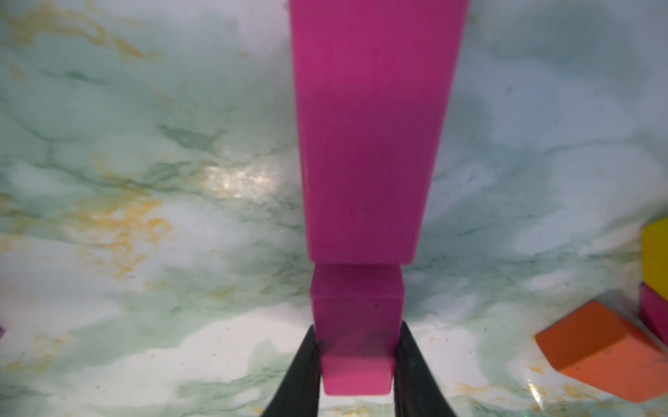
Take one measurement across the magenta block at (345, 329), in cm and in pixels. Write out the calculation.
True span ≈ 2.7 cm
Edges: (315, 329), (399, 330)
Span in pixels = √((399 - 315)² + (330 - 329)²) = 84 px
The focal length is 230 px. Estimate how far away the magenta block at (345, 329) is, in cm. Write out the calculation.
Distance = focal length × true span / span in pixels = 230 × 2.7 / 84 = 7.4 cm
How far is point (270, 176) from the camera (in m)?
0.066
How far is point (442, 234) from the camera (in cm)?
7.7
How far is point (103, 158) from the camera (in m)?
0.062
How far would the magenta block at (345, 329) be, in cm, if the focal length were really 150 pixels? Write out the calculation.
Distance = focal length × true span / span in pixels = 150 × 2.7 / 84 = 4.8 cm
